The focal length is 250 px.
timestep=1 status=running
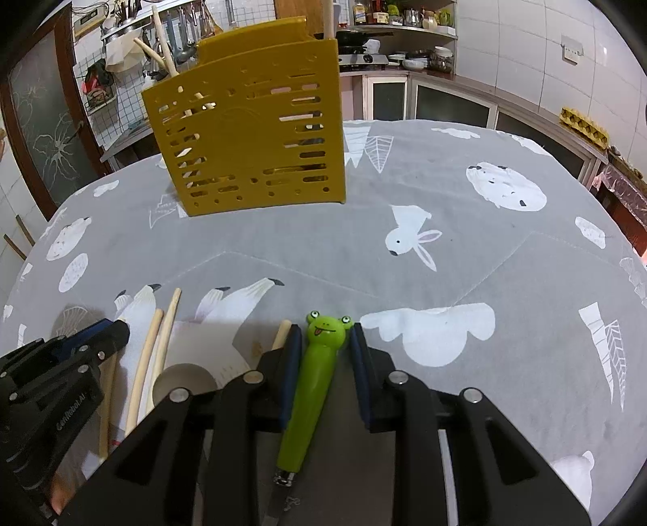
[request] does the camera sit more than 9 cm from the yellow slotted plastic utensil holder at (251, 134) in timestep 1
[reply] yep
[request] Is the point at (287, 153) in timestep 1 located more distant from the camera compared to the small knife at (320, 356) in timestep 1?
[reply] yep
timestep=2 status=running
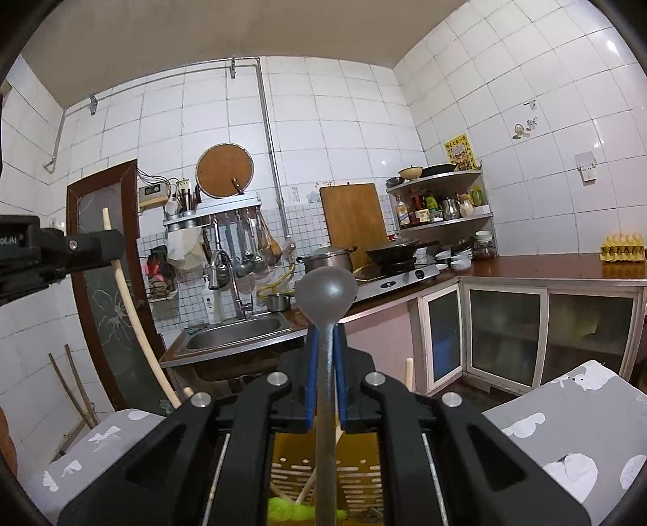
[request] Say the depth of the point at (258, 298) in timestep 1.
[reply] around 14.3 cm
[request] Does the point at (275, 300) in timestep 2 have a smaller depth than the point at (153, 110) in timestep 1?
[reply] nope
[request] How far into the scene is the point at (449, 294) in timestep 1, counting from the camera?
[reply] around 13.4 cm
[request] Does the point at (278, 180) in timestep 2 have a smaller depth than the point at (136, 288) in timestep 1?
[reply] nope
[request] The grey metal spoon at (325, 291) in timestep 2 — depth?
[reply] around 14.4 cm
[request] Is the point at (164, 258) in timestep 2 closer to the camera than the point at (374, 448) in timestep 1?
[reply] nope
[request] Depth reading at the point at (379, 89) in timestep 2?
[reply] around 180.6 cm
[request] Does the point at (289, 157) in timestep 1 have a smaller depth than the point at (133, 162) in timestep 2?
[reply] yep
